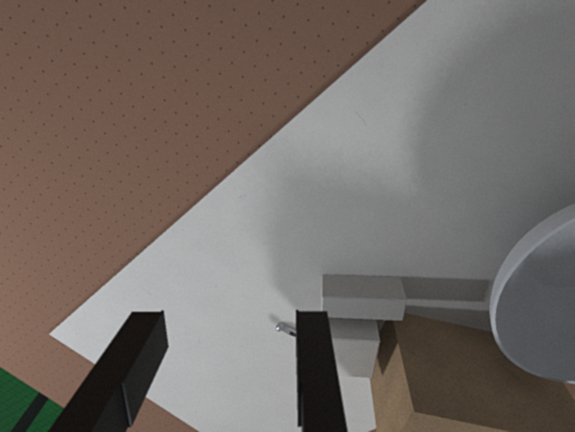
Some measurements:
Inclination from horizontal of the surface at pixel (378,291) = 90 degrees
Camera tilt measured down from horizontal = 60 degrees
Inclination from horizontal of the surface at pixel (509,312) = 49 degrees
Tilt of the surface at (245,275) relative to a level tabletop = 0 degrees
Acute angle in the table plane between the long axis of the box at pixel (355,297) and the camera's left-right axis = 1 degree
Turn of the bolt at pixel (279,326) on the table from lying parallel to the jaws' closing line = 34 degrees
